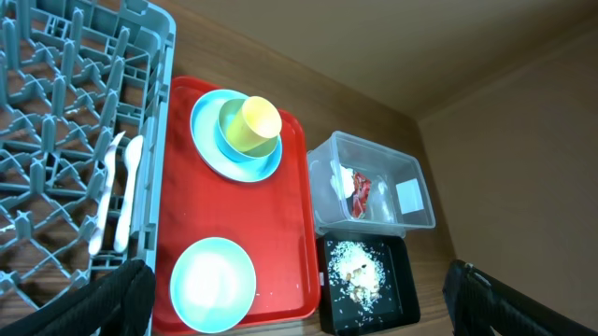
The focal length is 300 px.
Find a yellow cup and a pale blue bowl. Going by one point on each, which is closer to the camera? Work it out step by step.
Yellow cup: pixel (256, 124), depth ≈ 48.0 cm
Pale blue bowl: pixel (212, 279), depth ≈ 42.6 cm
Comparison: 42.6 < 48.0
Closer: pale blue bowl
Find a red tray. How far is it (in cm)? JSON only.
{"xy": [256, 214], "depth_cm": 52.7}
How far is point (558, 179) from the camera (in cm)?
74.3
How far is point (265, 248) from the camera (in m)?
0.514
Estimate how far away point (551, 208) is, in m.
0.746
